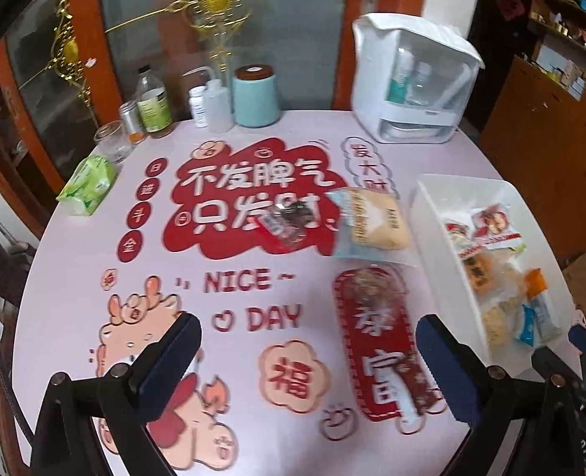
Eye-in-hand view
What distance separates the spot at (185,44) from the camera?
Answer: The camera is 45.9 cm from the spot at (185,44).
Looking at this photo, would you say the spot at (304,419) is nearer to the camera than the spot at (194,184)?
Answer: Yes
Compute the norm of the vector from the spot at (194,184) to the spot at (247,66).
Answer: Roughly 31.0 cm in a straight line.
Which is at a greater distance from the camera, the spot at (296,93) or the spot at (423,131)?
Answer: The spot at (296,93) sits farther back.
